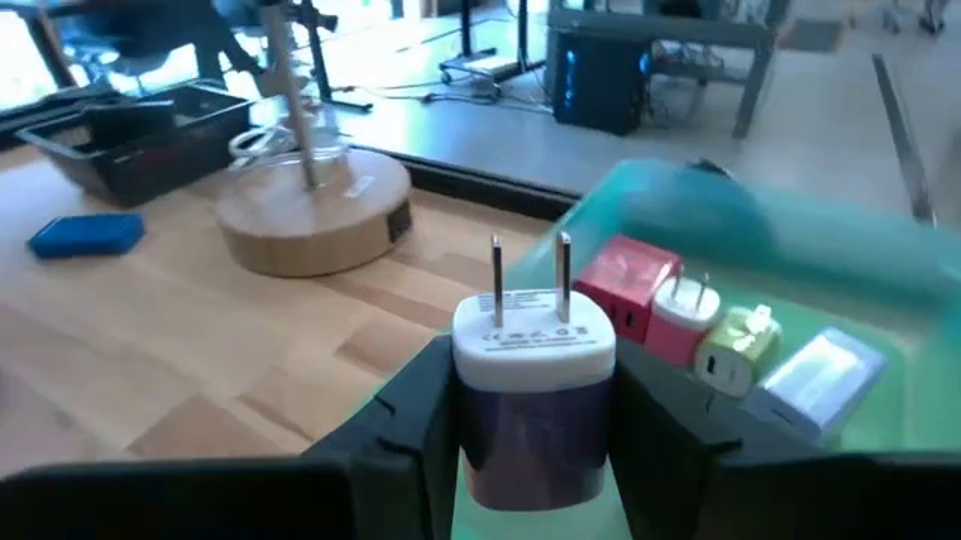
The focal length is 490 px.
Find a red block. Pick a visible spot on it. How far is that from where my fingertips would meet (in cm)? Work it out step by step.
Where the fingertips would meet: pixel (535, 354), depth ~ 10.9 cm
Red block: pixel (625, 275), depth ~ 27.1 cm
Forward = object depth - fingertip depth = 27.1 - 10.9 = 16.2 cm
Right of the fingertips ~ 6.6 cm
Down from the fingertips ~ -1.7 cm
Straight-line distance = sqrt(forward**2 + right**2 + down**2) = sqrt(16.2**2 + 6.6**2 + (-1.7)**2) = 17.6 cm
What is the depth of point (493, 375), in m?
0.084
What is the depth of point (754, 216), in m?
0.291
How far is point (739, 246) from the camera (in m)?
0.302
